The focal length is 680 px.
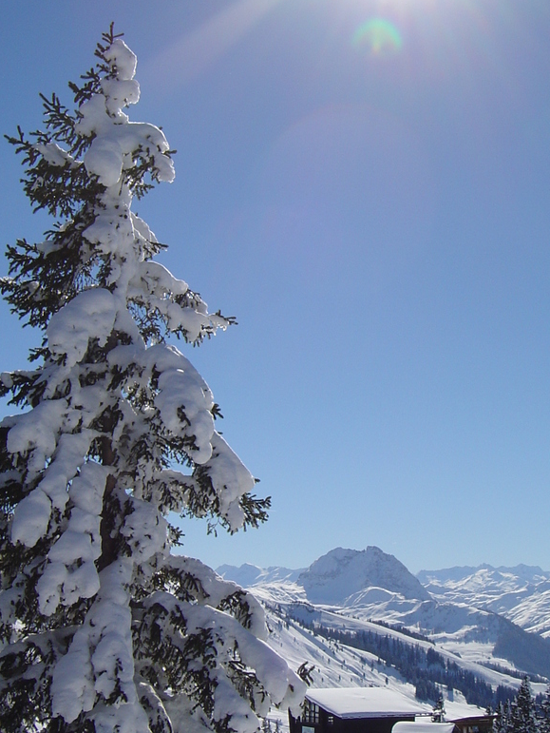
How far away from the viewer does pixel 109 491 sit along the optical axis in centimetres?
813

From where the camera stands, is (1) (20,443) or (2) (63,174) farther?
(2) (63,174)

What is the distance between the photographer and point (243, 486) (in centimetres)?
774

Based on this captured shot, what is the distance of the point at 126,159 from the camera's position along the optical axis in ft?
29.4

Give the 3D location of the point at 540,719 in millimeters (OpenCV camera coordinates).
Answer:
(28271, 37569, 68214)

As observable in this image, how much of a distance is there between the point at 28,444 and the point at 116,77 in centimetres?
498

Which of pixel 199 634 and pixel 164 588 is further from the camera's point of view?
pixel 164 588

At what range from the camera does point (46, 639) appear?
7423 millimetres

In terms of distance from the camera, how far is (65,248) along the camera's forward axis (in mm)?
8770

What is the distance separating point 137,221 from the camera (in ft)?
30.9

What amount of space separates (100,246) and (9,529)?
3.31 meters

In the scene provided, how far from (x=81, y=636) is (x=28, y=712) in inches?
39.6

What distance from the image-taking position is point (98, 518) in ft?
24.0

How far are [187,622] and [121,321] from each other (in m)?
3.55

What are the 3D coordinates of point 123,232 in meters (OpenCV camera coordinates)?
(-1.79, -1.57, 8.34)

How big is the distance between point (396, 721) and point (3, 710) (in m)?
60.8

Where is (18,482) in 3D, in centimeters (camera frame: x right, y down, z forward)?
(-285, 131, 777)

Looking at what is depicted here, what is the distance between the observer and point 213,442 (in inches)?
315

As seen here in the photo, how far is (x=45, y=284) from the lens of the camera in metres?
8.97

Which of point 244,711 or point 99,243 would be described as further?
point 99,243

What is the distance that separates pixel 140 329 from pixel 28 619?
12.3 ft
